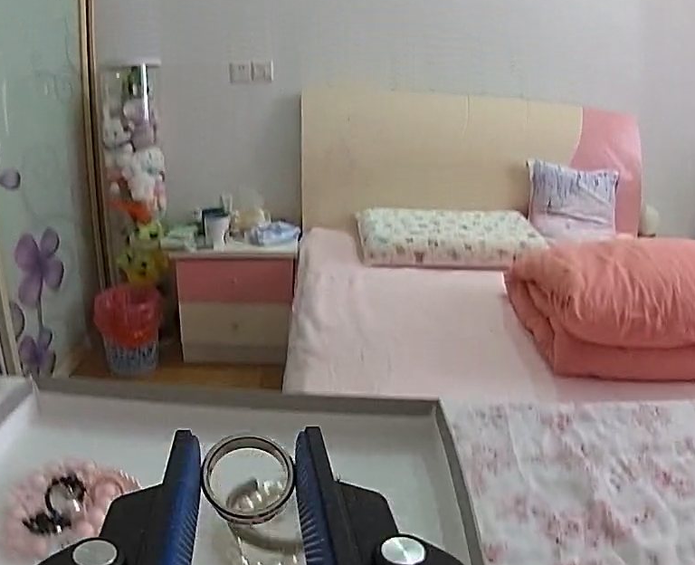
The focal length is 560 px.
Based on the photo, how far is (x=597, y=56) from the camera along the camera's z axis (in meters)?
2.170

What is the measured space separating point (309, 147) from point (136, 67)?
29.71 inches

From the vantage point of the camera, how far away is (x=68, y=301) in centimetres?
197.3

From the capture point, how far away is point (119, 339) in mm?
1935

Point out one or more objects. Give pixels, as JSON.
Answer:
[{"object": "pink bead bracelet", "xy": [61, 505]}, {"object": "pearl strand", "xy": [260, 554]}, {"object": "clear bangle", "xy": [250, 477]}]

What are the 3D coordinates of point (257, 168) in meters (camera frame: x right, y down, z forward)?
(-0.364, -0.471, 2.261)

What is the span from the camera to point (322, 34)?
211.4 cm

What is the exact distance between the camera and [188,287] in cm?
202.2

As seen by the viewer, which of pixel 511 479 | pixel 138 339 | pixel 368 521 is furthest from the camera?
pixel 138 339

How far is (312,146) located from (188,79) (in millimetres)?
590

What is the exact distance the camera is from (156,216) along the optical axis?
2.127 m

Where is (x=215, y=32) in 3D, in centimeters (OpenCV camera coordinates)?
(-50.4, -103.4, 208.8)

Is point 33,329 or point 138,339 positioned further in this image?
point 138,339

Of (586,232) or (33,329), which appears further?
(586,232)

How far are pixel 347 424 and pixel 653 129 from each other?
2497mm

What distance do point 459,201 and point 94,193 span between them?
153.4cm

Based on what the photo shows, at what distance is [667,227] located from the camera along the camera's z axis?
240.3 centimetres

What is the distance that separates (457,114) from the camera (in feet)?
7.101
